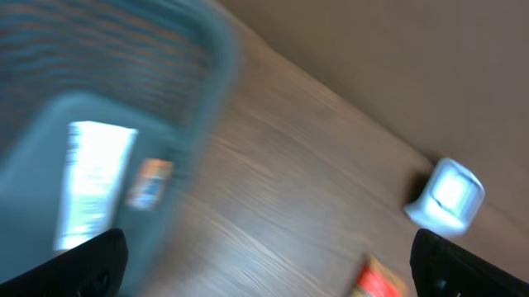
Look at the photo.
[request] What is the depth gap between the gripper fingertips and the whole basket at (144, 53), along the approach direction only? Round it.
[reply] 26 centimetres
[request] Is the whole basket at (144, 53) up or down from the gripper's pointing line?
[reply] Up
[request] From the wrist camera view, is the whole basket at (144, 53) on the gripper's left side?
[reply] Yes
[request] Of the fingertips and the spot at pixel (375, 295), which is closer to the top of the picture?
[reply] The fingertips
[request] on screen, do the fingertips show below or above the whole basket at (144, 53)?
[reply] Below
